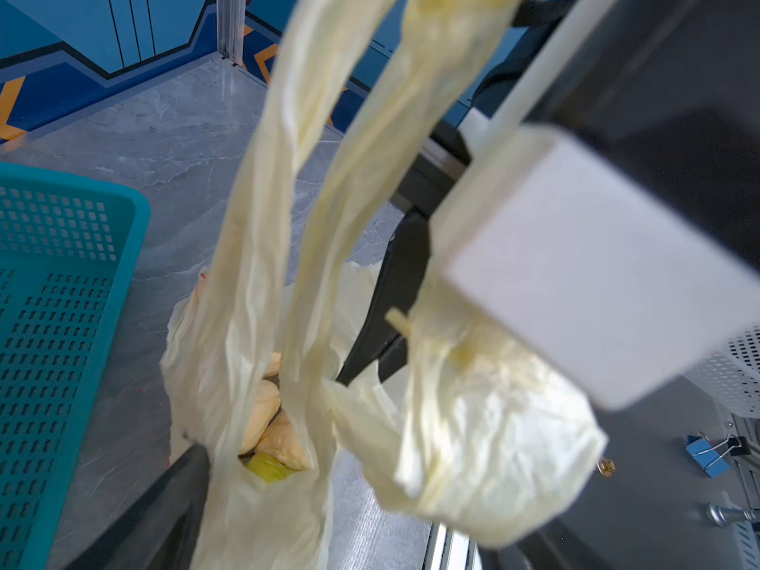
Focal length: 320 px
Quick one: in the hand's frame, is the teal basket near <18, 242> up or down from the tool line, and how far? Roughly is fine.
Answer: down by 4 cm
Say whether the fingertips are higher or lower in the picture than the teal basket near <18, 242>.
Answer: lower
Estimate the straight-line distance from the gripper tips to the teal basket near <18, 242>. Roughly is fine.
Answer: 45 cm
